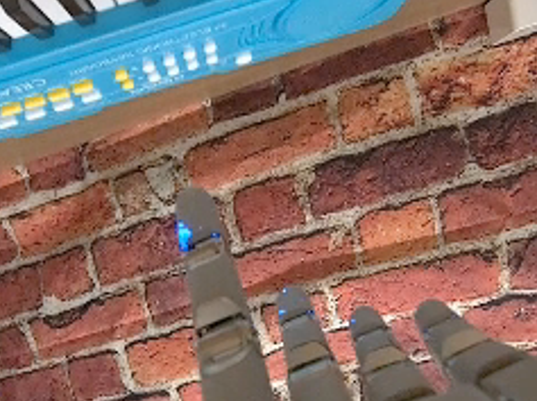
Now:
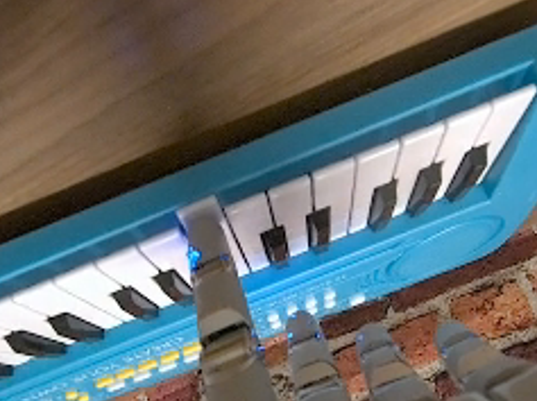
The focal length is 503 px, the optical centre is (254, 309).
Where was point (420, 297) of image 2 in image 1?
[312, 86]
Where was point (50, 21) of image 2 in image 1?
out of view
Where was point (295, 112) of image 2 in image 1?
out of view
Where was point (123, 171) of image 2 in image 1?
out of view
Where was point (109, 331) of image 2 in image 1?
out of view
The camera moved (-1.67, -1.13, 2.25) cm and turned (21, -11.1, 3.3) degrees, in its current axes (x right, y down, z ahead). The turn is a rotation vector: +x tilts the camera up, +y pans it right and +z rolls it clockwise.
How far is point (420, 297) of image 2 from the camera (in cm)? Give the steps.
Match in image 1: (312, 86)
Lens distortion: small, but non-square pixels can throw off triangulation
Estimated depth ≈ 60.1 cm
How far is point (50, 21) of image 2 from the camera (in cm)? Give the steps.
Match in image 1: out of view, so can't triangulate
Estimated depth ≈ 12.0 cm
